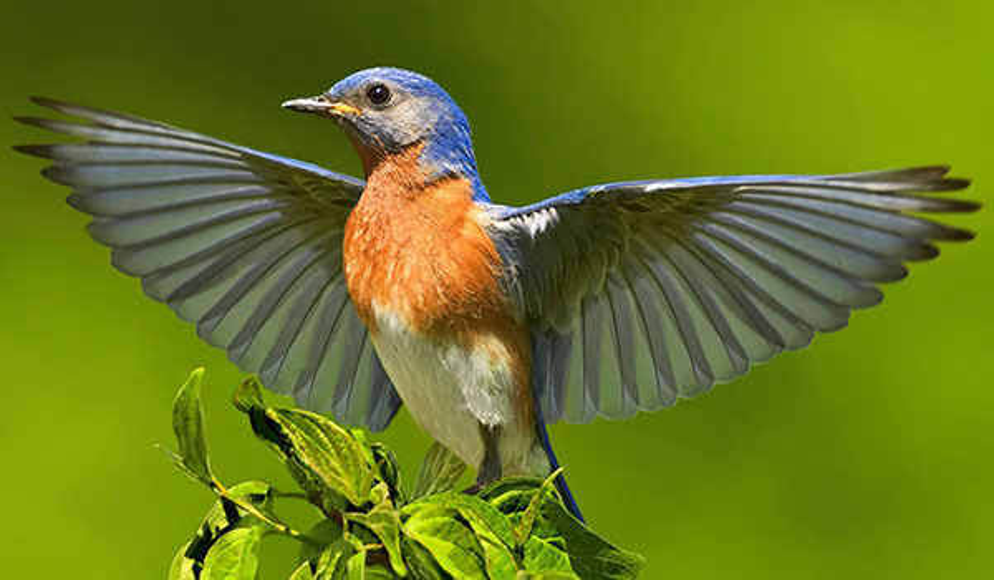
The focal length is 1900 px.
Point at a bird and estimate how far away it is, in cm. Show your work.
Position in the image: (479, 265)
Edges: (88, 226), (963, 239)
Size in pixels = √((963 − 88)² + (239 − 226)²) = 875 px
True size ≈ 23.5 cm
Distance = focal length × true size / size in pixels = 1900 × 23.5 / 875 = 51.0 cm
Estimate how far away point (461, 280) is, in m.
0.496
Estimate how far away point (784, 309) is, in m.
0.497
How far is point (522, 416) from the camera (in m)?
0.515
